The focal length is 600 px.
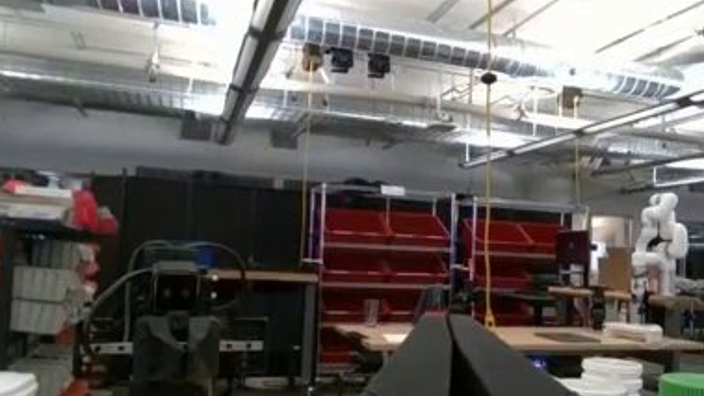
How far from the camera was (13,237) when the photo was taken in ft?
7.92

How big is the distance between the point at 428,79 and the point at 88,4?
2.67 meters

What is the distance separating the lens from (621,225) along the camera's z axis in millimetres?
5010

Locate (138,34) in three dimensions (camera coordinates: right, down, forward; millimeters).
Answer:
(-1562, -1194, 4606)

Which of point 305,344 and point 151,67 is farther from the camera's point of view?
point 151,67

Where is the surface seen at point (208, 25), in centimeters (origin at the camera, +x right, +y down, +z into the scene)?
(-89.5, -108.4, 394.0)

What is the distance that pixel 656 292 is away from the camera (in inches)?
127.94

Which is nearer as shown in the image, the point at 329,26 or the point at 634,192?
the point at 329,26

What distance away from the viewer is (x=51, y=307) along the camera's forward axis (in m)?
2.47

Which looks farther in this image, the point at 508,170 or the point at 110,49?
the point at 508,170

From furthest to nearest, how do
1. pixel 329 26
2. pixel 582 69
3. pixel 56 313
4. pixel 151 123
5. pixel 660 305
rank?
pixel 151 123
pixel 582 69
pixel 329 26
pixel 660 305
pixel 56 313

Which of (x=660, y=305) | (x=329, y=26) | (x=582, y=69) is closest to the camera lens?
(x=660, y=305)

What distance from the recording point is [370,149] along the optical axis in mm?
5426

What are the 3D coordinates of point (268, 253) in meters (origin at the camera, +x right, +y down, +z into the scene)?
(-0.553, 0.378, 4.074)

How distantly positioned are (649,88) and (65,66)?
4.58 meters

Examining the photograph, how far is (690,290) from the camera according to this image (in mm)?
3296

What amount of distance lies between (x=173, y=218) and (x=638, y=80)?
3.65 m

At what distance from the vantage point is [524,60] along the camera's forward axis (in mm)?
4507

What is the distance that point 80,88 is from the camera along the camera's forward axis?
4.97 metres

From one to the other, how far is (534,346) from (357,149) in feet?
9.97

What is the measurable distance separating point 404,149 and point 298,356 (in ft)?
7.05

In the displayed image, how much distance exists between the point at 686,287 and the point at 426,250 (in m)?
1.90

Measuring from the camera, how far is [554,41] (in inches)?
184.66
